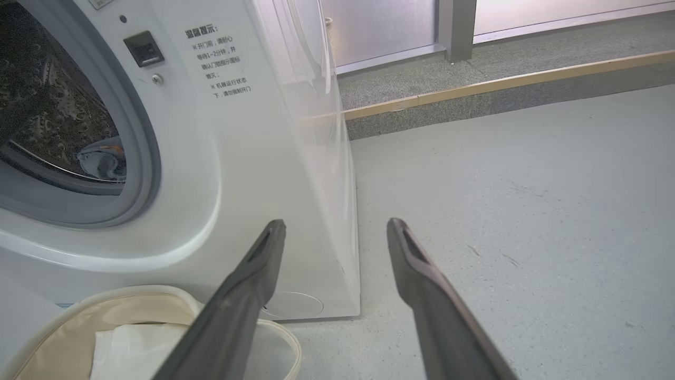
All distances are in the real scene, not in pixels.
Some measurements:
The estimated distance from the spot at x=289, y=154 to the spot at x=542, y=122 is 920 mm.
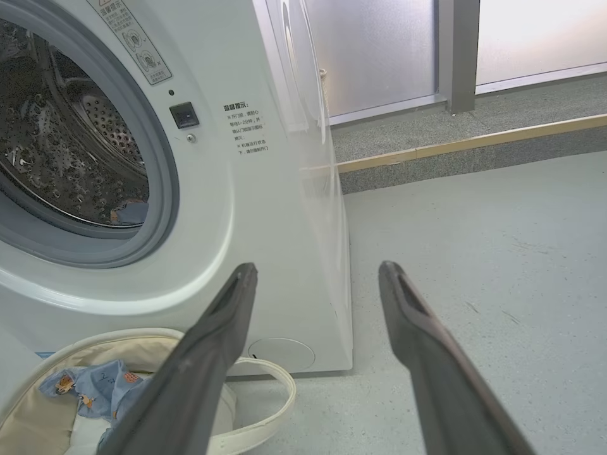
The estimated distance from the spot at x=97, y=66 to the spot at x=117, y=406 is 413 mm.
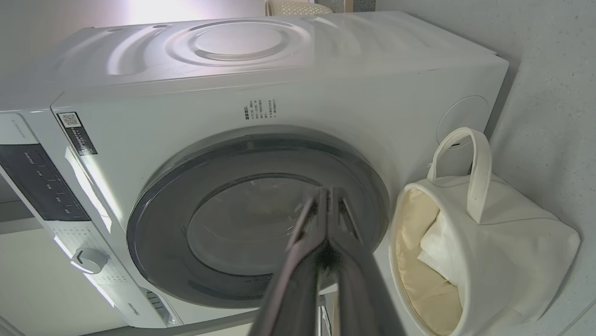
The estimated distance from the spot at x=253, y=73 to the spot at x=126, y=170 is 234 mm.
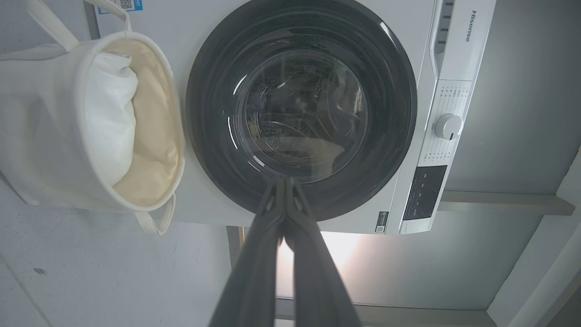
The estimated distance from the spot at x=212, y=159 to the spot at x=297, y=11 is 344 mm.
